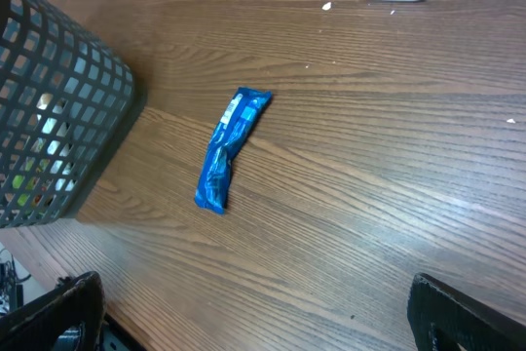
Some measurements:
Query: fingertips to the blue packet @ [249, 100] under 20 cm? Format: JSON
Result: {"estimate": false}
